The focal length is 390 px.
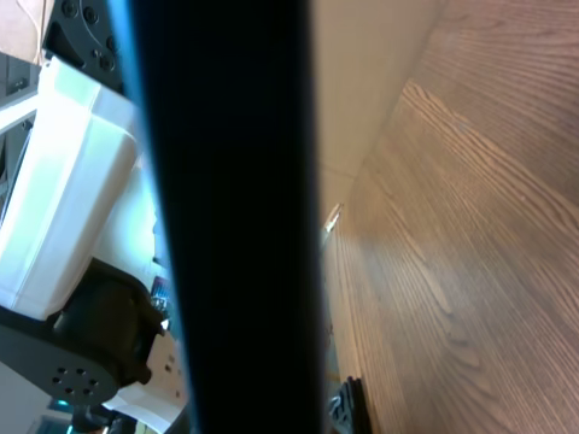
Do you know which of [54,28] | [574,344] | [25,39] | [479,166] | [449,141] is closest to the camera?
[54,28]

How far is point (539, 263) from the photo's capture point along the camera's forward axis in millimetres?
351

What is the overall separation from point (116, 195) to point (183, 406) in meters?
0.201

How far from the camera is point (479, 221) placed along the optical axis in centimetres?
43.9

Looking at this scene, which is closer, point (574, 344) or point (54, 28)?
point (54, 28)

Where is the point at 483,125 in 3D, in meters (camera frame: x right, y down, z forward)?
(0.233, -0.110, 0.487)

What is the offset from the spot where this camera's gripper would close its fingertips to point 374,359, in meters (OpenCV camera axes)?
(0.124, 0.164, 0.457)

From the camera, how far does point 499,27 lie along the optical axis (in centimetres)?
52.3

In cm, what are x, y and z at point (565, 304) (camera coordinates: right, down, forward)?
(21.4, 6.8, 31.8)

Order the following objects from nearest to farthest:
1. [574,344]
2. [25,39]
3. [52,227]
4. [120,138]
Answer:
[120,138], [52,227], [574,344], [25,39]

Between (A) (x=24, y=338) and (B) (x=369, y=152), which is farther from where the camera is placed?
(B) (x=369, y=152)

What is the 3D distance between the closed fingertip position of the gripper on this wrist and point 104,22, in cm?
15.4

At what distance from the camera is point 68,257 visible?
236 mm

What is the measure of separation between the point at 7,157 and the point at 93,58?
13.298 ft

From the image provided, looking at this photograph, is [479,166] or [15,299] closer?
[15,299]

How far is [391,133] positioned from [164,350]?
577 millimetres

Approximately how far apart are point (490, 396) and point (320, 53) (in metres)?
0.602

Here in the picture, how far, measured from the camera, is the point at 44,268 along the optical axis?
238 mm

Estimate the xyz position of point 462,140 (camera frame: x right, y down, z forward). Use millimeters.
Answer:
(222, -99, 518)

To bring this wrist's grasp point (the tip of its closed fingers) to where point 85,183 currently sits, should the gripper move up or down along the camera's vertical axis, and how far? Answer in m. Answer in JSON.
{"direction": "up", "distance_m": 0.053}

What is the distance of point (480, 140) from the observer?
1.584 ft

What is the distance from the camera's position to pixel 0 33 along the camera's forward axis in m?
0.632

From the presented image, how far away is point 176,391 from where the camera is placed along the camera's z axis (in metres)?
0.326

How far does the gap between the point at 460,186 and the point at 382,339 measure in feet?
0.747

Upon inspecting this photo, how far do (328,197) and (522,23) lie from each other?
48.0 centimetres

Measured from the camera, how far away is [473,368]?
381 millimetres

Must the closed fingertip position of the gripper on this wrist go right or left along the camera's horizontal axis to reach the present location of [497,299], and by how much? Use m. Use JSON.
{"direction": "right", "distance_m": 0.202}
